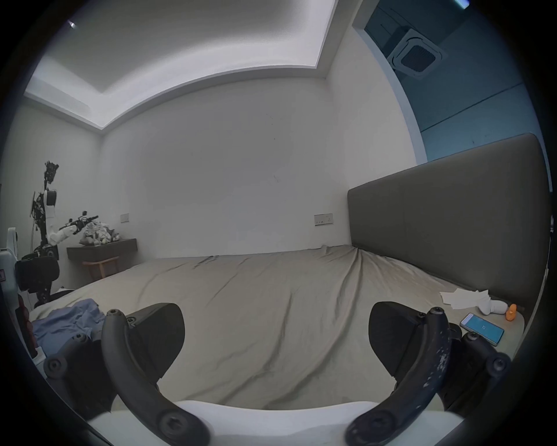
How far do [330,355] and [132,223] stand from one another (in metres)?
2.099

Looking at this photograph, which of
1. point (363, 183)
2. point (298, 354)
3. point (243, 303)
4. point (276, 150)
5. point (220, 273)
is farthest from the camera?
point (276, 150)

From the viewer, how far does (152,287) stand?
702 mm

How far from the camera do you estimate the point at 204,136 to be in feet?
4.507

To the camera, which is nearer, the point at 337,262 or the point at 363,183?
the point at 337,262

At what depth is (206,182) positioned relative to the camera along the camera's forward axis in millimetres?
1396

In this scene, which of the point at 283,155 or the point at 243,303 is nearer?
the point at 243,303

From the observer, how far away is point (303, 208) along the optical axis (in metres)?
1.433

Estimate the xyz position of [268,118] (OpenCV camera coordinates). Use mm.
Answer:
(-94, -1013, 1388)

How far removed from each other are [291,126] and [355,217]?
1.028m

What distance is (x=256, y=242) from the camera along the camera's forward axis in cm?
143.4

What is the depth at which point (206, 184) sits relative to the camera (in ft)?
4.582

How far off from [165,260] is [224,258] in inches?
24.17

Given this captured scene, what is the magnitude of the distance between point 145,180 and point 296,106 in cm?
177.0

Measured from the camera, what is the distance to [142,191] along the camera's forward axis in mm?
1370

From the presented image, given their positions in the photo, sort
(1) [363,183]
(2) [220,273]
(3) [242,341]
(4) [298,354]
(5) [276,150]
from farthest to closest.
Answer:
(5) [276,150] → (1) [363,183] → (2) [220,273] → (3) [242,341] → (4) [298,354]

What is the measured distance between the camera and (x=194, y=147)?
4.510 ft

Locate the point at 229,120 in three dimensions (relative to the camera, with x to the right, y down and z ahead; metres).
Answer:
(-0.485, -1.015, 1.375)

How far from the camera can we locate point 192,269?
1.046 meters

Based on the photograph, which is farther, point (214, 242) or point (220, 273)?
point (214, 242)

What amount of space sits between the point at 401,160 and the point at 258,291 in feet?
3.477

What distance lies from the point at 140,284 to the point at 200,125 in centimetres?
151.2

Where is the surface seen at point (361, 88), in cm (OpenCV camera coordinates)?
(64.2, -104.9, 89.3)
